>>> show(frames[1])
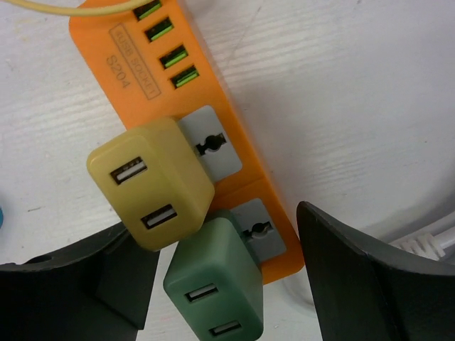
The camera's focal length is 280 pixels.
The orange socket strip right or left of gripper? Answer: left
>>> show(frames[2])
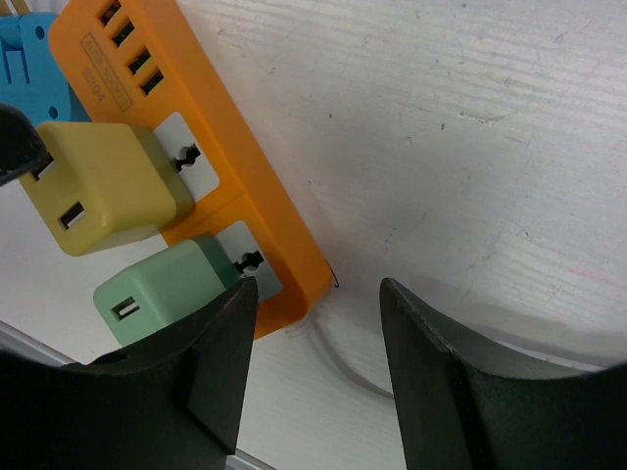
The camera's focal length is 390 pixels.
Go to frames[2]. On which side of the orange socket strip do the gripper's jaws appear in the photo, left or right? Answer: right
